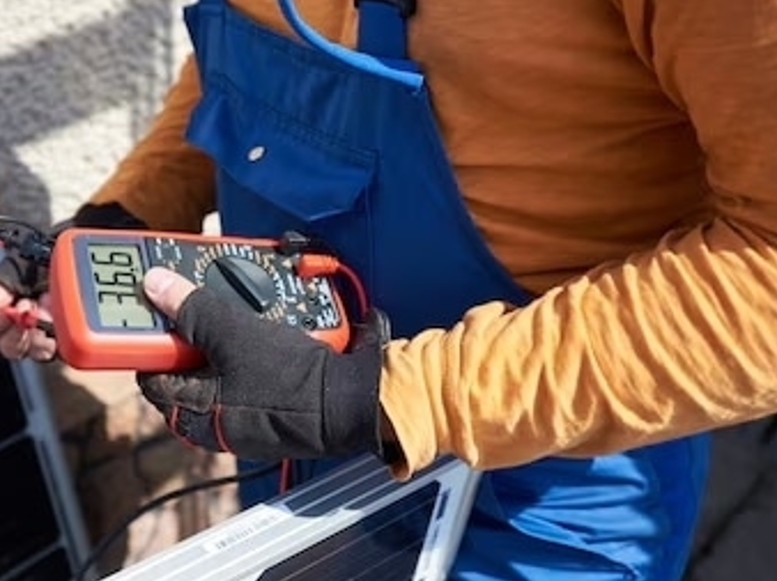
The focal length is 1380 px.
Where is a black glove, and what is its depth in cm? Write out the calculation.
Location: (272, 384)
Endpoints: (141, 375), (378, 403)
Apparent size = √((378 − 141)² + (403 − 375)²) = 239 px
Real size ≈ 13.5 cm
Depth = focal length × real size ÷ apparent size = 1380 × 13.5 ÷ 239 = 77.9 cm
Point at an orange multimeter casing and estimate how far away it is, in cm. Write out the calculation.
Location: (143, 329)
Endpoints: (49, 297), (336, 290)
Apparent size = √((336 − 49)² + (297 − 290)²) = 287 px
Real size ≈ 17.0 cm
Depth = focal length × real size ÷ apparent size = 1380 × 17.0 ÷ 287 = 81.7 cm
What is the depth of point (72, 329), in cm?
78.5
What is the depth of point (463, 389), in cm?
75.0
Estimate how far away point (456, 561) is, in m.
0.916
